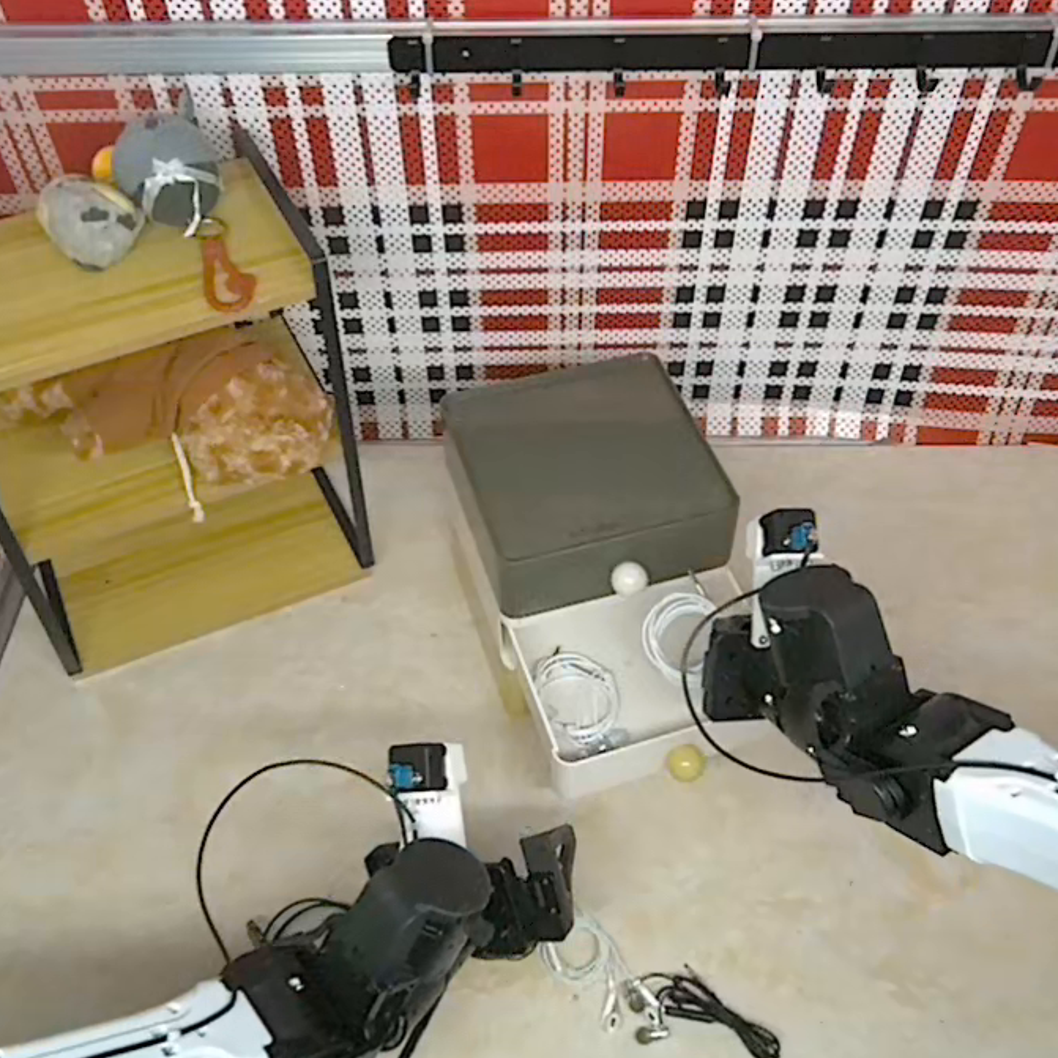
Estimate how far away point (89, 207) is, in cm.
85.2
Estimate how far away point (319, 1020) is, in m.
0.621
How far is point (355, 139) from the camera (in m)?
1.002
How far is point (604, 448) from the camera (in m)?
0.944
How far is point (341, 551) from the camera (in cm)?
115.2
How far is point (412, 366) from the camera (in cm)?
122.5
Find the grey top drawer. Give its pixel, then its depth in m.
(581, 478), 0.923 m
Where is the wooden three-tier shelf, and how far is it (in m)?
(161, 423), 0.923 m
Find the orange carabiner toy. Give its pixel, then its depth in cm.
(227, 287), 87.1 cm
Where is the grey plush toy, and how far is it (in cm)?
(169, 163), 87.6 cm
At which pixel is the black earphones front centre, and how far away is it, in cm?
(681, 997), 86.8 cm
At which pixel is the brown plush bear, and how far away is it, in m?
(243, 406), 0.901 m
